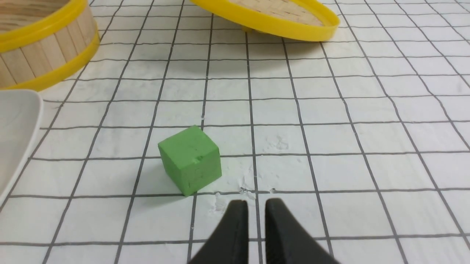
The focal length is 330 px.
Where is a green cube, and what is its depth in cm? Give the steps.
Location: (190, 153)
Endpoints: (177, 133), (206, 185)
Apparent size = sqrt((206 - 177)^2 + (185 - 133)^2) = 60 px
True size: about 4.4 cm
Distance from the camera = focal length * true size / apparent size = 330 * 4.4 / 60 = 24.2 cm
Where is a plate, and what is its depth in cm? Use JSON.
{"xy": [22, 105], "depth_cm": 29.0}
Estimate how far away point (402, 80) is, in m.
0.34
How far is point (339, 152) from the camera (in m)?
0.27
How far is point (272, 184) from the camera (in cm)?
24.7
